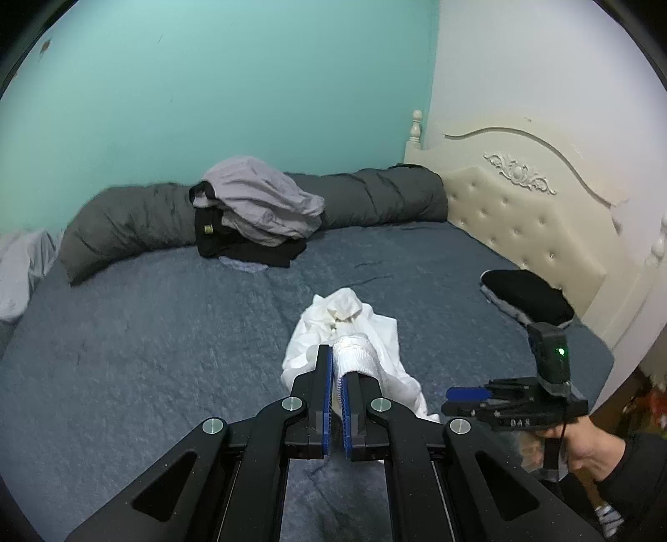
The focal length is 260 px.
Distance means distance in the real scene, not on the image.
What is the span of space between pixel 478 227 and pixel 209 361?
47.21 inches

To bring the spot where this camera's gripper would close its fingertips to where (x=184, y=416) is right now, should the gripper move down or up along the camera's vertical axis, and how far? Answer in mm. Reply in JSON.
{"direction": "down", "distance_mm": 209}

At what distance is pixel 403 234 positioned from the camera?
109.0 cm

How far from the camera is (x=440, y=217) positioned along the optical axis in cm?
119.1

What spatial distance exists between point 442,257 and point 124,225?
3.923 feet

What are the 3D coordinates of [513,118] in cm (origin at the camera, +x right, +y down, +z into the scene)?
(76.1, -70.2, 72.0)

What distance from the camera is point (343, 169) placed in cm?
131.5

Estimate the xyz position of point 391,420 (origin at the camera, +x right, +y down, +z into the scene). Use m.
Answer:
(0.017, 0.042, 0.069)

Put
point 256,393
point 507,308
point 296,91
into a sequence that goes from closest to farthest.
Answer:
point 256,393, point 507,308, point 296,91

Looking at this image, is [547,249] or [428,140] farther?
[428,140]

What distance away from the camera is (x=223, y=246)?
80.1cm

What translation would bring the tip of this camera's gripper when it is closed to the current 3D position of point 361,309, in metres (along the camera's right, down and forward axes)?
(0.069, 0.032, 0.514)

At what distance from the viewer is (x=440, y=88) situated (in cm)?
108.7

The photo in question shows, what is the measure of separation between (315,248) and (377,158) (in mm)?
790

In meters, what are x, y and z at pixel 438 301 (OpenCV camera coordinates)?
(0.319, 0.055, 0.743)

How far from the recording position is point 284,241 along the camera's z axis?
2.914 feet

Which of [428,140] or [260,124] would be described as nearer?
[260,124]

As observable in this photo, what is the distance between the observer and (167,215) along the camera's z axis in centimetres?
75.9

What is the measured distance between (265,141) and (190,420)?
3.839ft

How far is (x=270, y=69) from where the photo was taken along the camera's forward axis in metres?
0.854

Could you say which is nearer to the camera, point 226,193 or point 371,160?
point 226,193

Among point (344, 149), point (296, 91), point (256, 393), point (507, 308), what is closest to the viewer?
point (256, 393)

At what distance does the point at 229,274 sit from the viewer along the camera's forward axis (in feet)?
2.423

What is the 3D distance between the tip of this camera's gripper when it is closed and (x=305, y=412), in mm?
55

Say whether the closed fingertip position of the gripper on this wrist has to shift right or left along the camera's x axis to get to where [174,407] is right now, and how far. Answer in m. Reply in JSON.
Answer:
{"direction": "left", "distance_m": 0.301}

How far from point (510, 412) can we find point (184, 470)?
284 millimetres

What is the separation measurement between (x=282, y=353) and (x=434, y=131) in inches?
56.06
